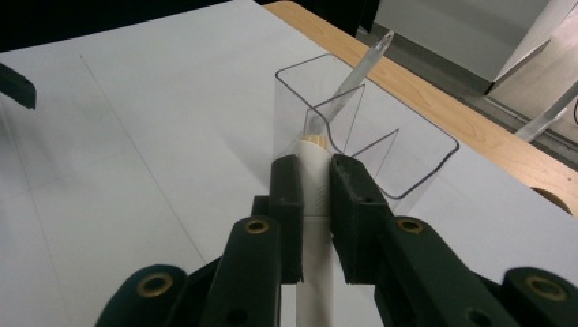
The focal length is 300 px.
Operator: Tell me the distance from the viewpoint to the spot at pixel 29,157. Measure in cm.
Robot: Approximately 28.1 centimetres.
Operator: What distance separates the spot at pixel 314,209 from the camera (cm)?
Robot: It's roughly 9.2 centimetres from the lens.
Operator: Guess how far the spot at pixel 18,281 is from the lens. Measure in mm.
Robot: It's roughly 212 millimetres from the lens.
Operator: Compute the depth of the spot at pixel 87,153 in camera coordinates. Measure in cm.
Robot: The depth is 29.0 centimetres.
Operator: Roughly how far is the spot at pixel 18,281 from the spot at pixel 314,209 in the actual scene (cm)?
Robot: approx 24.6 centimetres
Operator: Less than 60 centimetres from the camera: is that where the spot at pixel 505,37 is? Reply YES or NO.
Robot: NO
